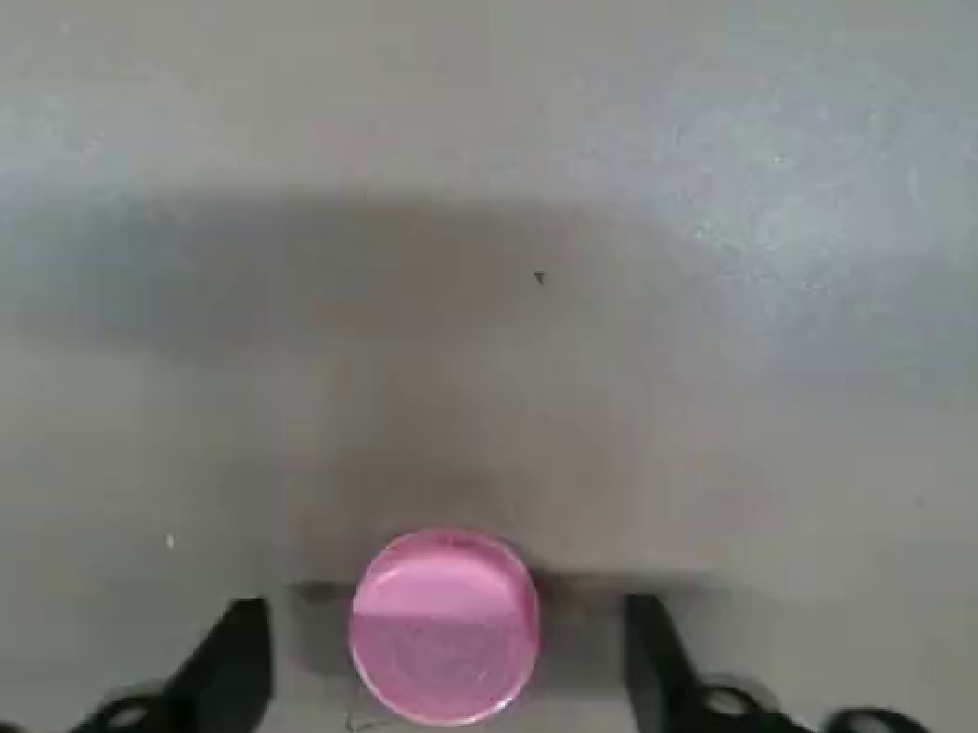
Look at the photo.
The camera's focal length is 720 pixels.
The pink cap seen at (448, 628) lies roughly 1.2 cm from the fingertips.
